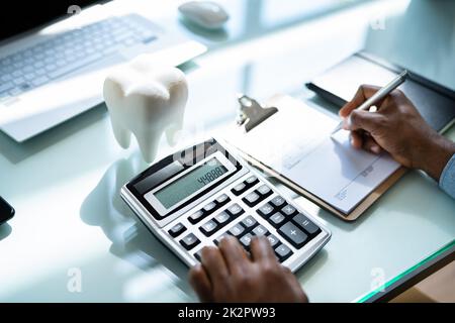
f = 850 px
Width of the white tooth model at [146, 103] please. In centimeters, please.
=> 7.2cm.
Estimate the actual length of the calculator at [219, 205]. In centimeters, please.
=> 18.9cm.
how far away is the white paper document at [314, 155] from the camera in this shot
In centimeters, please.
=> 83.9cm.
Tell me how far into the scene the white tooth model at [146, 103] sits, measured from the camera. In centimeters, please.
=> 76.2cm.
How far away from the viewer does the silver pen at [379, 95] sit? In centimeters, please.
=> 86.2cm.
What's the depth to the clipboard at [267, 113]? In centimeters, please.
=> 87.6cm.
